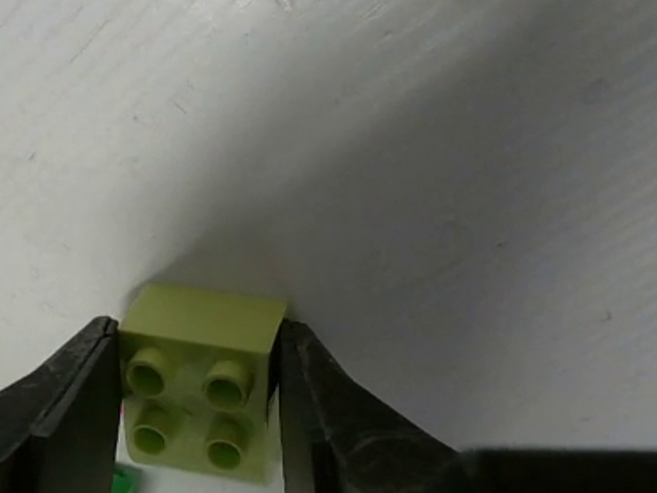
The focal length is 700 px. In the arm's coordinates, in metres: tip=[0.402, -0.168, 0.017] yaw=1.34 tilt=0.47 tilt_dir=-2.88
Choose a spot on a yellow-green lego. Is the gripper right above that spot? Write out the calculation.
Yellow-green lego: pixel (195, 348)
Where the gripper would land: (201, 337)
Offset right in the image ~ 0.003 m
Offset up in the image ~ 0.007 m
Image right, in the arm's axes = (cos(yaw), sin(yaw)) = (cos(1.34), sin(1.34)) = (0.229, 0.973)
Image up, in the arm's axes = (-sin(yaw), cos(yaw)) = (-0.973, 0.229)
Move = offset right * image right + offset up * image up = 0.003 * (0.229, 0.973) + 0.007 * (-0.973, 0.229) = (-0.006, 0.005) m
Goal = tip + move = (0.402, -0.168) + (-0.006, 0.005) = (0.396, -0.163) m
Length of the move = sqrt((-0.006)**2 + 0.005**2) = 0.008 m
Lined up (within 0.02 m)? 0.008 < 0.02, so yes
